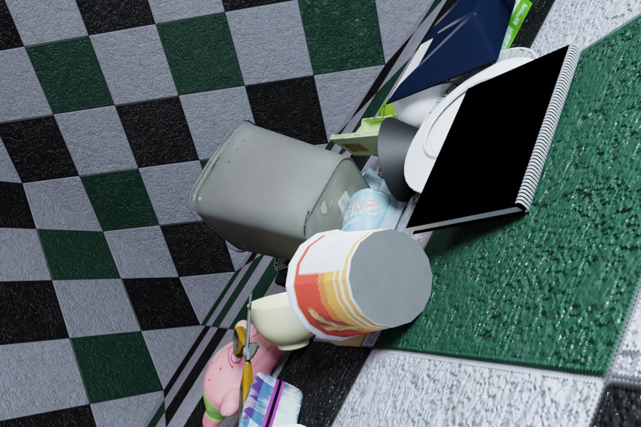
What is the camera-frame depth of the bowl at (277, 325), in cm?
86.6
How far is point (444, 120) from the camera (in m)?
0.679
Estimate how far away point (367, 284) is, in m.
0.540
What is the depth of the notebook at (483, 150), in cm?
58.5
